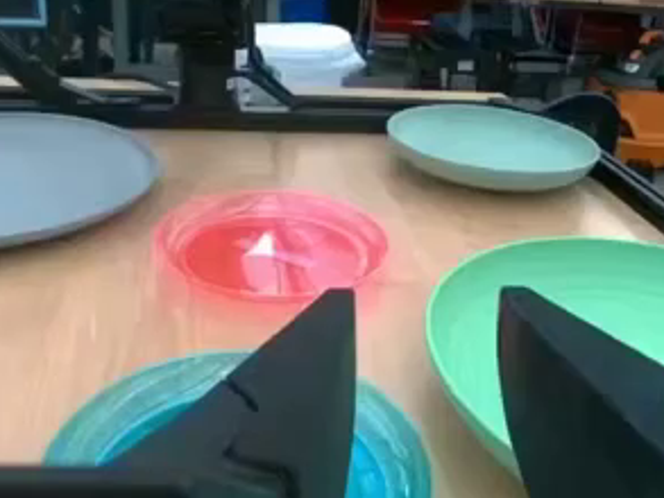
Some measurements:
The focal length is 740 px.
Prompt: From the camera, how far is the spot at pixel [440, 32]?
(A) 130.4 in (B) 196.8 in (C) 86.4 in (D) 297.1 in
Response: A

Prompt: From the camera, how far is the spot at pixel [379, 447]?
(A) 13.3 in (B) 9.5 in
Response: A

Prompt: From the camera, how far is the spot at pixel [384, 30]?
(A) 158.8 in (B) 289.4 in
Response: A

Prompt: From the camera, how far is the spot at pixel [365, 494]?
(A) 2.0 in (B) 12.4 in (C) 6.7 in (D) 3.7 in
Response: B

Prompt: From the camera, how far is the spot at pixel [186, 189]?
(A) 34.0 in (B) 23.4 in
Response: B

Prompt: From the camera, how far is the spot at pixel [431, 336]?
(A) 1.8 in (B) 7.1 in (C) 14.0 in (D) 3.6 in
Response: C

